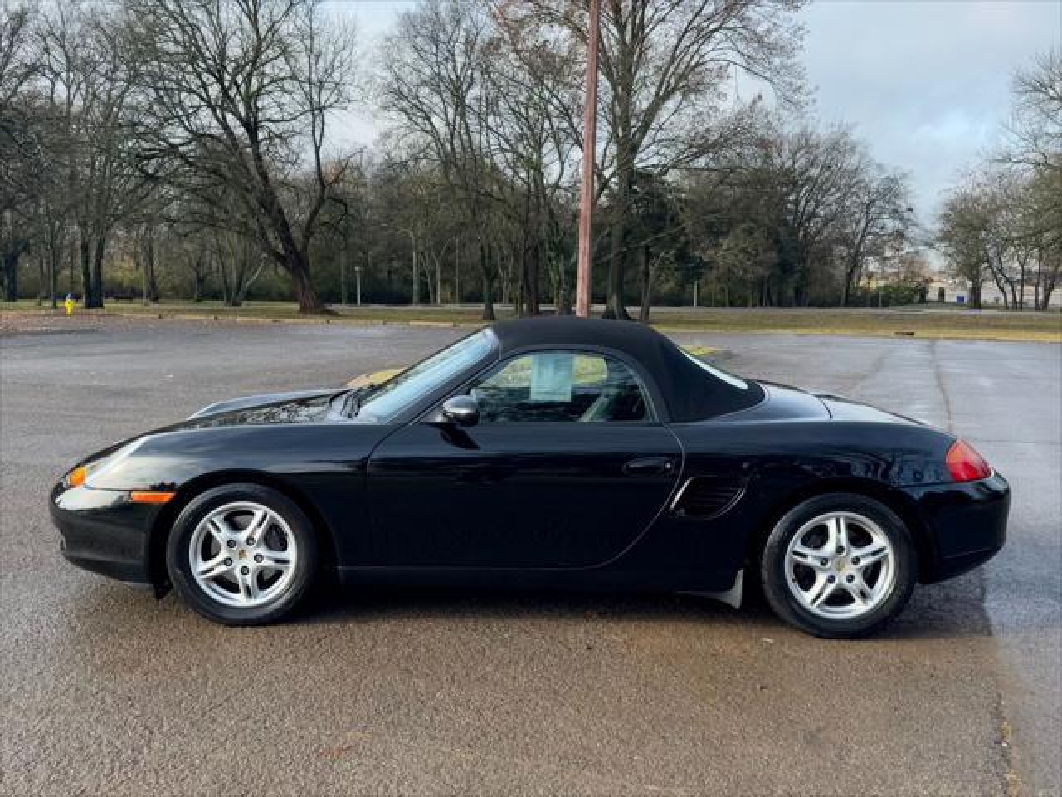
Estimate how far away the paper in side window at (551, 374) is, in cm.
372.3
